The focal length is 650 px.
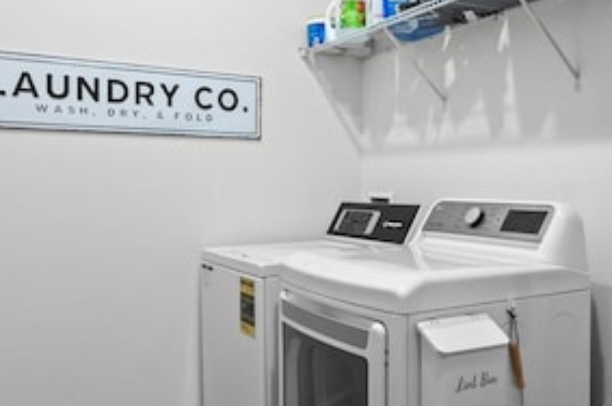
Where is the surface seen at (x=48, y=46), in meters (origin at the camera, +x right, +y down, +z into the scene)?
(-0.93, -0.58, 2.54)

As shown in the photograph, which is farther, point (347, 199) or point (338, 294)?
point (347, 199)

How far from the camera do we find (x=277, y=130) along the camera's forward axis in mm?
2953

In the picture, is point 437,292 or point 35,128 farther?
point 35,128

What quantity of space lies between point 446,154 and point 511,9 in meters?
0.62

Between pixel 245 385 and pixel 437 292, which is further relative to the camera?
pixel 245 385

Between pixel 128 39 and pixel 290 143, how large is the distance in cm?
79

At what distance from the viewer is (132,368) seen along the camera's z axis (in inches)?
107

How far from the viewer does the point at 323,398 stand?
186 centimetres

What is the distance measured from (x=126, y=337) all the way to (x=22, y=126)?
88cm

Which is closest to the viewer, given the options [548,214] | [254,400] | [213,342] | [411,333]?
[411,333]

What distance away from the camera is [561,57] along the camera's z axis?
6.42 ft

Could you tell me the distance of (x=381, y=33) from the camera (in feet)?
8.73

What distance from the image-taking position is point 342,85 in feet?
10.2

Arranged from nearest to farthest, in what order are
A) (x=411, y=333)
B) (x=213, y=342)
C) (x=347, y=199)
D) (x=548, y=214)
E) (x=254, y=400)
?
1. (x=411, y=333)
2. (x=548, y=214)
3. (x=254, y=400)
4. (x=213, y=342)
5. (x=347, y=199)

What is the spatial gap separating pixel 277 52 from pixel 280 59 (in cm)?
3

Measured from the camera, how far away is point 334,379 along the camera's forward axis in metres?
1.80

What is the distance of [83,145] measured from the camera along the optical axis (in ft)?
8.56

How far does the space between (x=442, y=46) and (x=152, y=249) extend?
1415 millimetres

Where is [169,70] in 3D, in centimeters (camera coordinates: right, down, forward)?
(-53, -54, 273)

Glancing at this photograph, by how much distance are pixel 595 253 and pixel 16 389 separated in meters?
2.07

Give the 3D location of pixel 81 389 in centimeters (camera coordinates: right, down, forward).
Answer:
(-82, 70, 264)

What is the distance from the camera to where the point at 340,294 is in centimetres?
166
